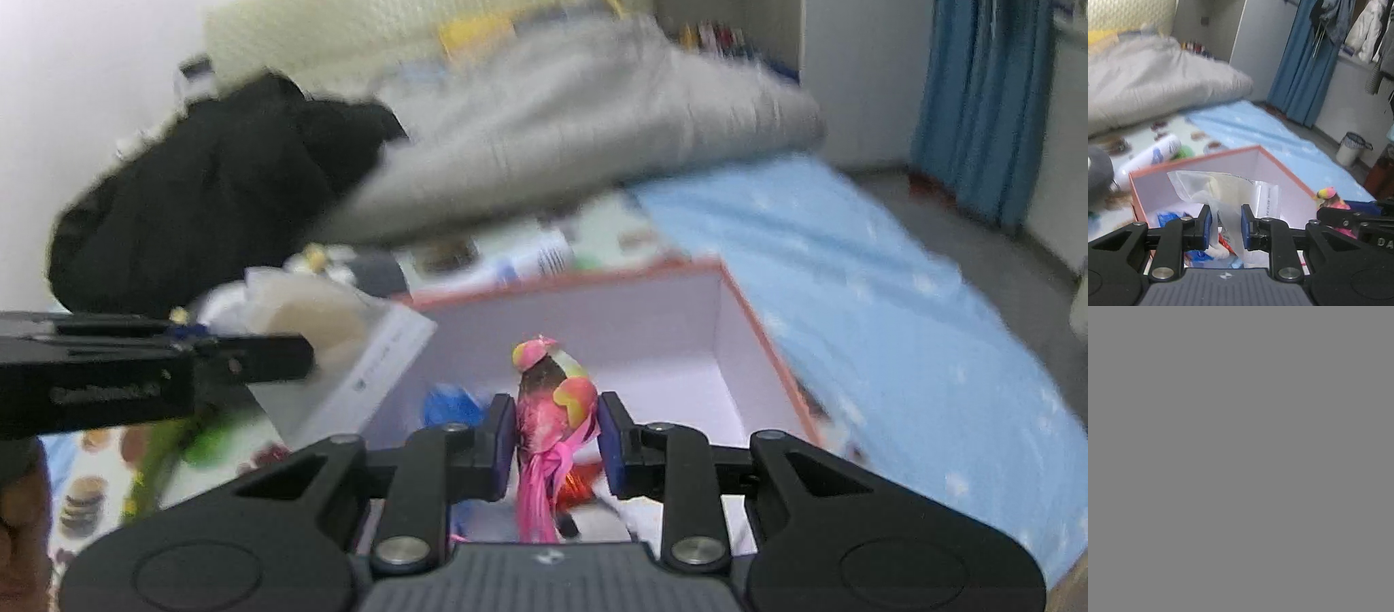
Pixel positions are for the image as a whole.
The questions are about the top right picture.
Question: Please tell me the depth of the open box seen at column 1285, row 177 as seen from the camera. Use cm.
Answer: 46.3 cm

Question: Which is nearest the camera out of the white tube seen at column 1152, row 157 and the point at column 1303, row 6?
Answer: the white tube seen at column 1152, row 157

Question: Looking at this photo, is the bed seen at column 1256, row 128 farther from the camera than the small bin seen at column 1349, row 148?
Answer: nope

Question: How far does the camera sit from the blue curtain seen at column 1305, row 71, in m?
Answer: 2.064 m

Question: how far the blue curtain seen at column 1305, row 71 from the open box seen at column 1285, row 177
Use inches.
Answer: 75.9 in

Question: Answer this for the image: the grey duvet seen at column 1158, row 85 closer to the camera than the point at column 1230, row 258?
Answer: nope

